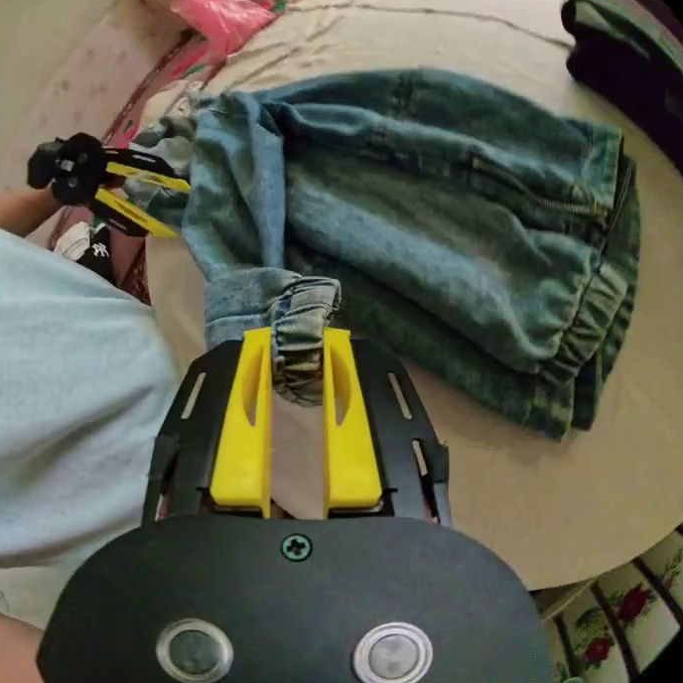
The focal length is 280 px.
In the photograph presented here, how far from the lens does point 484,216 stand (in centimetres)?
21.4

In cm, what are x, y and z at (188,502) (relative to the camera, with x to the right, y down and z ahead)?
(-3.5, 3.9, 5.3)

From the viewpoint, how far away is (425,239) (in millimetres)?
224

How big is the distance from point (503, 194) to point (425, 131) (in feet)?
0.301

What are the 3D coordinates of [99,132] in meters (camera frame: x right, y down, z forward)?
(-1.608, -1.494, 1.100)

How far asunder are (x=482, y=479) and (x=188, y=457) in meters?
0.246

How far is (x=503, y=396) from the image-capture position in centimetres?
20.0

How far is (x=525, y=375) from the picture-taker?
0.638 ft

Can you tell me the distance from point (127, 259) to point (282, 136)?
612 mm

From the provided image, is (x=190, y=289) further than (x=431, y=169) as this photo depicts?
Yes

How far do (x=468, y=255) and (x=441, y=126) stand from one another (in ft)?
0.506

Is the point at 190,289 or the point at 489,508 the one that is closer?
the point at 489,508

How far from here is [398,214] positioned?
9.29 inches

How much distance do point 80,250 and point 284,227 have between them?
0.754m

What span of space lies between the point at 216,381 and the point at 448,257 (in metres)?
0.196

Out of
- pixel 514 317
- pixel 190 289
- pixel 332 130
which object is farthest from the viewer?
pixel 190 289

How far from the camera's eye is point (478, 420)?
0.226 meters

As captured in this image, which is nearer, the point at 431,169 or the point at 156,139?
the point at 431,169

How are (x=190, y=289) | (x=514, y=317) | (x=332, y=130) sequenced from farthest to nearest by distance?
(x=190, y=289)
(x=332, y=130)
(x=514, y=317)

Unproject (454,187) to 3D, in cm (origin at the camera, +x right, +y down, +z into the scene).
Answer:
(10.7, -13.7, 22.2)

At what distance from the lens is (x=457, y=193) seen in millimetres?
222

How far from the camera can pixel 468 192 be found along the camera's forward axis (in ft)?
0.718

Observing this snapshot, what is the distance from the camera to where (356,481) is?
65 millimetres
